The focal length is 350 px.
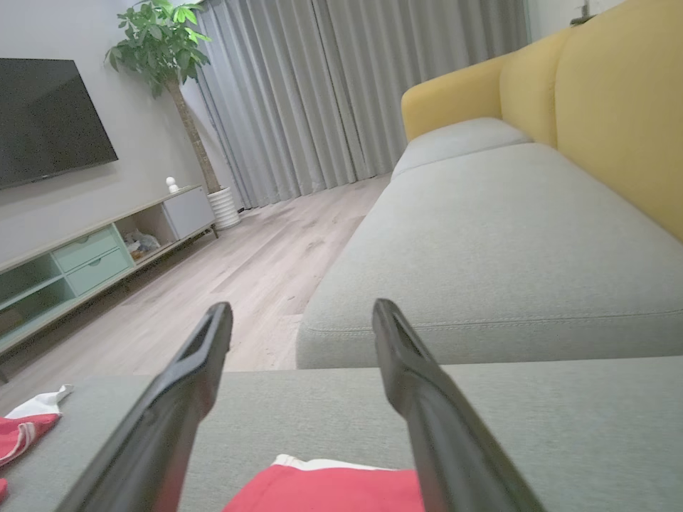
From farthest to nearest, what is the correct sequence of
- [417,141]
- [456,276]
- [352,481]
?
[417,141] > [456,276] > [352,481]

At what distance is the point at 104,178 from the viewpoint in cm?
246.5

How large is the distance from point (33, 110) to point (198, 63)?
1.36 m

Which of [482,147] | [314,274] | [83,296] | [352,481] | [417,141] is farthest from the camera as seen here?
[417,141]

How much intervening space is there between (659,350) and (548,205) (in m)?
0.34

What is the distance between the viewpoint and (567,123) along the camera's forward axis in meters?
1.17

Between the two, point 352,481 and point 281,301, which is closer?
point 352,481

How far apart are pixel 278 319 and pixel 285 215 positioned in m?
1.93

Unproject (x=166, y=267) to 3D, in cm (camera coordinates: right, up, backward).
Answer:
(-137.2, -8.2, -261.2)

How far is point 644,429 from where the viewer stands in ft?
0.76

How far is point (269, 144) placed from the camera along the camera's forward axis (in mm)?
3759

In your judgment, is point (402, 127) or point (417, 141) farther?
point (402, 127)

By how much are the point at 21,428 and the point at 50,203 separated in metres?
2.36

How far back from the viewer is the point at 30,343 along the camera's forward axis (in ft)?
6.01

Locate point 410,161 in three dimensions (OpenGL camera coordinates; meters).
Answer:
(0.310, 0.434, -1.704)

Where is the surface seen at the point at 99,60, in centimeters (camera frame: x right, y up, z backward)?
(-186.9, 153.4, -259.2)

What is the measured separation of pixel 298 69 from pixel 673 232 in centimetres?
343.5

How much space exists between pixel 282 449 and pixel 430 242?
45.8cm

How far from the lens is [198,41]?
320.0 centimetres

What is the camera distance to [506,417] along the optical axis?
26.5cm

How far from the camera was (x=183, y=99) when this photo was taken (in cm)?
310.2

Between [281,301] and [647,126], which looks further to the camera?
[281,301]

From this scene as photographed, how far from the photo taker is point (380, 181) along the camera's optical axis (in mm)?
3249
